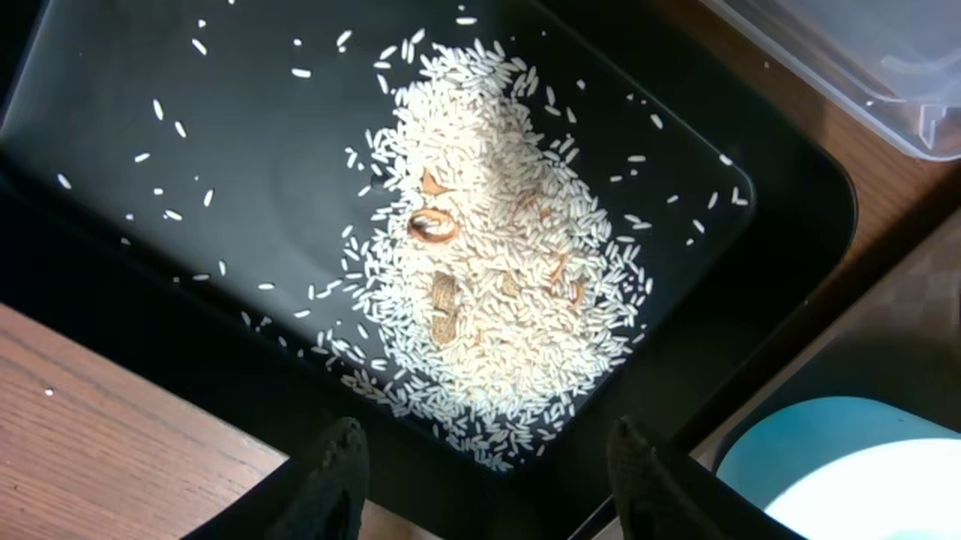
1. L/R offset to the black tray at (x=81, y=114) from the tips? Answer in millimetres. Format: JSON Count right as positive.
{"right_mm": -145}
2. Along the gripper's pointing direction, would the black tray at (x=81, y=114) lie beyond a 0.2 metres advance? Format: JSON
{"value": false}
